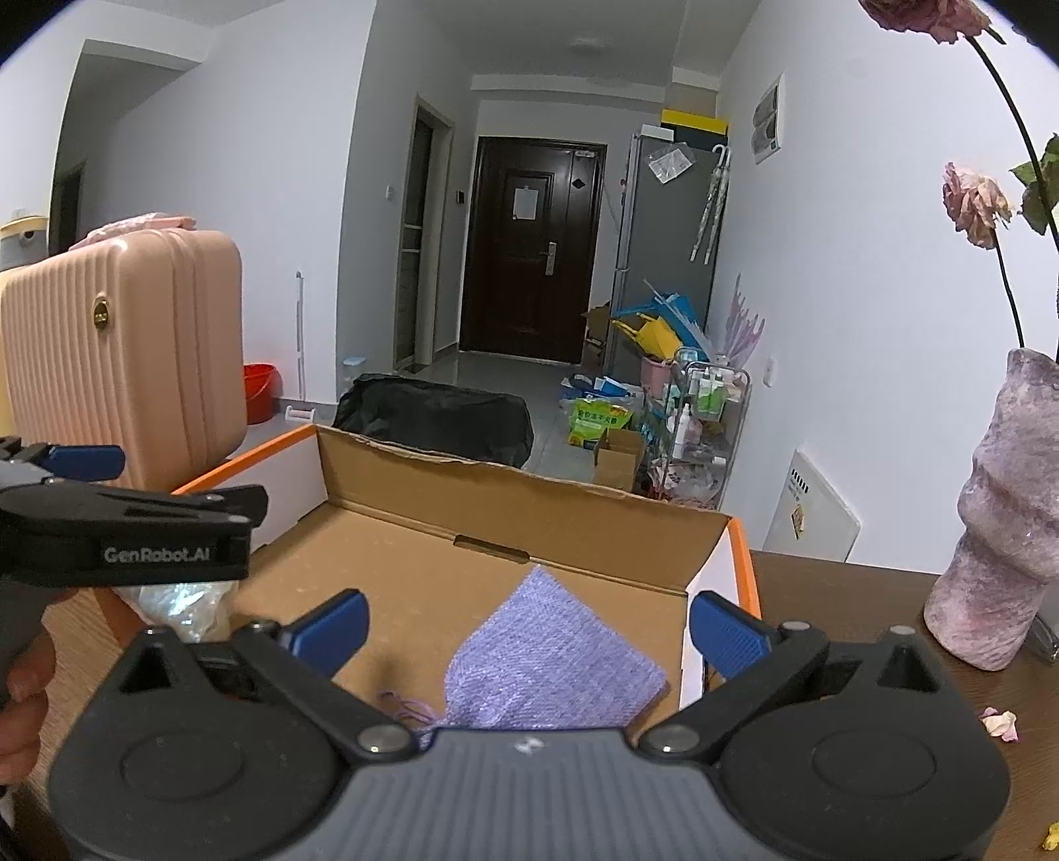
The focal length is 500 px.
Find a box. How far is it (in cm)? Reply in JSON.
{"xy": [619, 452], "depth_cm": 211.2}
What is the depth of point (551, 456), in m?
2.574
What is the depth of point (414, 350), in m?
3.869
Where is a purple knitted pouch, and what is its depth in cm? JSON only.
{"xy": [542, 665], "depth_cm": 20.7}
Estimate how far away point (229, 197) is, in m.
2.160
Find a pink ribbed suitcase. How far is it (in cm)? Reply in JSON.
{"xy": [123, 336], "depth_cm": 26.0}
